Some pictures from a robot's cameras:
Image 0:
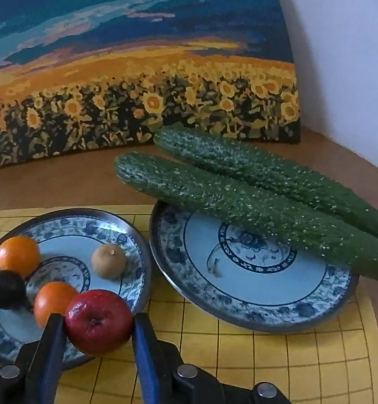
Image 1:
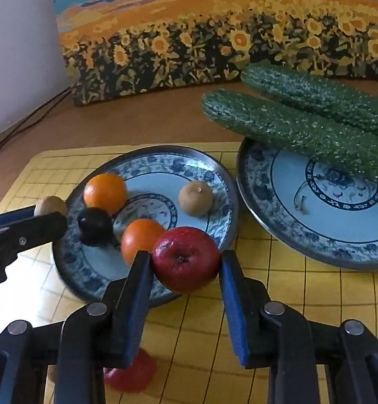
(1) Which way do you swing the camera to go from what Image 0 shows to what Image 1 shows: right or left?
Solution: left
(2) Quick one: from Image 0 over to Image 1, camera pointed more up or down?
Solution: down
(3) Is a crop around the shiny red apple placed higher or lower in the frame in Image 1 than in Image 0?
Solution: higher
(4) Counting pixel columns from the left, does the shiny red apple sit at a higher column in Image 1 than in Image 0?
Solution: yes
